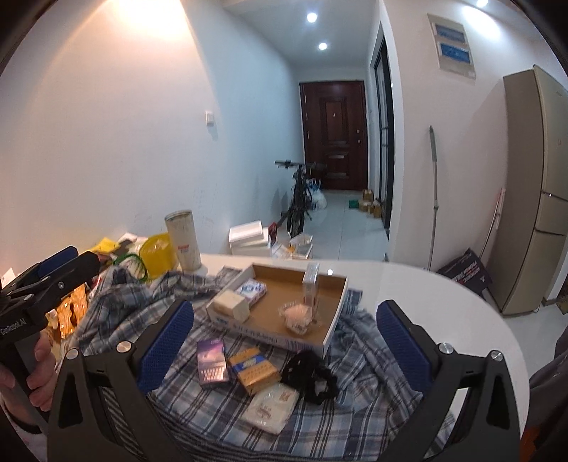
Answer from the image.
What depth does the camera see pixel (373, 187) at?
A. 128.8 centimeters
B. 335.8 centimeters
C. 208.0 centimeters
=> B
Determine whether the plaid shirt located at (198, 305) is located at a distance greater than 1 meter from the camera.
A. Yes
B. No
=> B
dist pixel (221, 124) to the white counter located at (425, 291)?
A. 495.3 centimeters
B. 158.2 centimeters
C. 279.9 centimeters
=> B
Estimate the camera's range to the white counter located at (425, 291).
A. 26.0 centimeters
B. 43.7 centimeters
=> B
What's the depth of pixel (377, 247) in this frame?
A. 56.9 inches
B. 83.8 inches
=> B
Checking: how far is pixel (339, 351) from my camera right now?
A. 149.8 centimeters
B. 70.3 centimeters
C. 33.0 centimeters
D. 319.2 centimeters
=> C
